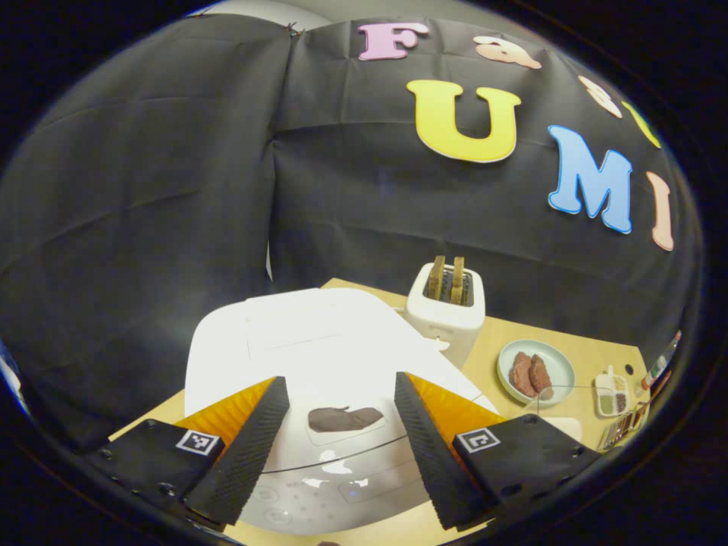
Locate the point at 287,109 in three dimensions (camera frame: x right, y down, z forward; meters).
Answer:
(-0.263, -0.708, 0.682)

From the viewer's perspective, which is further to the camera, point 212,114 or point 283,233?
point 283,233

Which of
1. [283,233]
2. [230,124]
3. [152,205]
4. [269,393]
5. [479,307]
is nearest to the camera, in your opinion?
[269,393]

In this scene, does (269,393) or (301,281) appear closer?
(269,393)

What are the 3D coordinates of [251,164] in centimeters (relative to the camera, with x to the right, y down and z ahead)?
(-38.2, -43.9, 70.0)

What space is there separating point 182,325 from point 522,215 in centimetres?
114.9

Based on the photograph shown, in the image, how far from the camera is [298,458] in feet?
0.328

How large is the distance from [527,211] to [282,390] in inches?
29.47

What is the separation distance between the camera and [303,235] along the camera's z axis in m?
0.871

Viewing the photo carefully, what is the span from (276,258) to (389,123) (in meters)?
0.736

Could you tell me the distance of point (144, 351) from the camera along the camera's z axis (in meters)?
0.503

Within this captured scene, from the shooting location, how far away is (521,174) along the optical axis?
537mm

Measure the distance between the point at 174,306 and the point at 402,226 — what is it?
2.619 ft

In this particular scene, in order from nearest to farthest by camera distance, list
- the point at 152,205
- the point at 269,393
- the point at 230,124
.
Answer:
the point at 269,393 < the point at 152,205 < the point at 230,124

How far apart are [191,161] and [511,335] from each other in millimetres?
1102

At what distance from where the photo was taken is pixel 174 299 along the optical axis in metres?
0.598

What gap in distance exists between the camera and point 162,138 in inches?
16.03

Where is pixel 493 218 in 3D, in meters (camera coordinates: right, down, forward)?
(0.382, -0.181, 0.620)

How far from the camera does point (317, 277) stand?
0.921 meters

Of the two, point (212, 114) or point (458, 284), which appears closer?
point (458, 284)

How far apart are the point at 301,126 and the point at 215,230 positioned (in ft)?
1.703

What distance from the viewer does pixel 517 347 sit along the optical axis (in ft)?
1.599

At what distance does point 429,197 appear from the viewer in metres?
0.668
